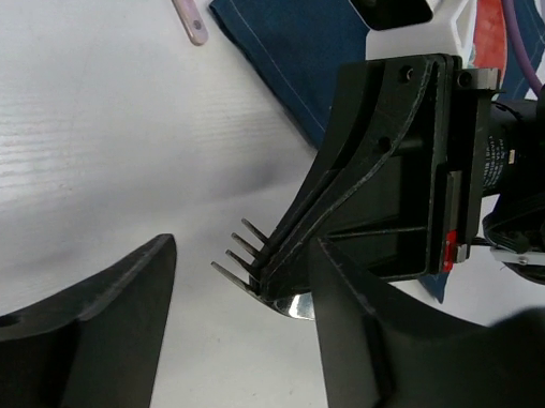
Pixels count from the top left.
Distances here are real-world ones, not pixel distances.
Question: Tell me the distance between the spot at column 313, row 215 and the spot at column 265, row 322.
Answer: 16.1 cm

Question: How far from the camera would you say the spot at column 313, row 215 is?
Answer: 17.9 cm

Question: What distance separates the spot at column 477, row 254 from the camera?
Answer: 50.1 cm

